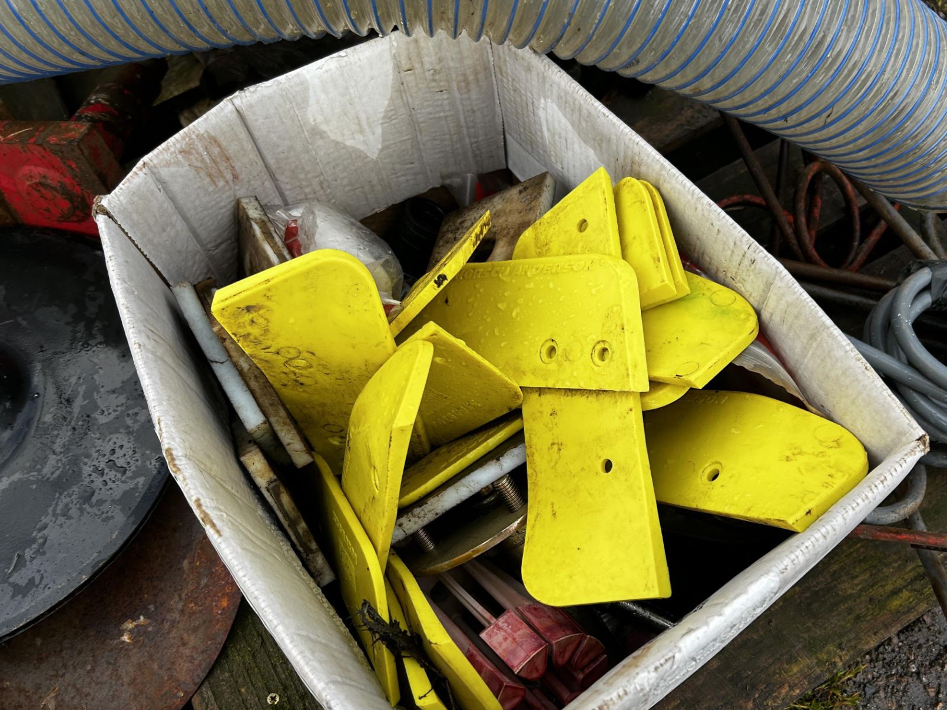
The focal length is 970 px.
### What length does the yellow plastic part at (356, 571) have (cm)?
Approximately 17.7 centimetres.

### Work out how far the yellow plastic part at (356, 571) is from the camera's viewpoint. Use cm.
65.6 centimetres, roughly.

